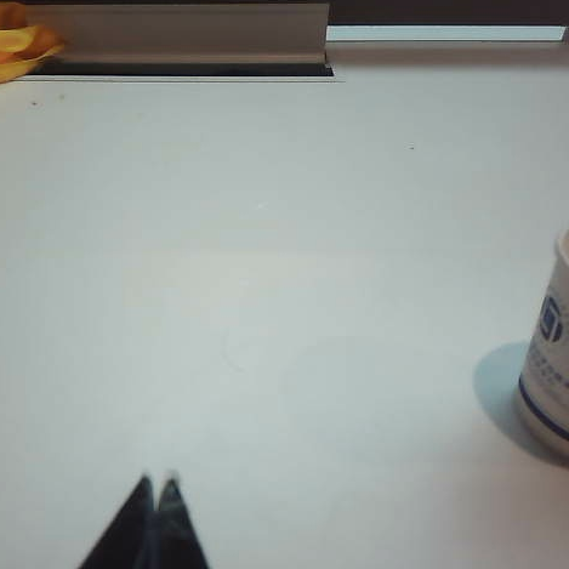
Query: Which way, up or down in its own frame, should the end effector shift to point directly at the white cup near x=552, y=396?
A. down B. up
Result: A. down
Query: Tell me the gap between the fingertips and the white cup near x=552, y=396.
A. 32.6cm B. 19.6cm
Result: B. 19.6cm
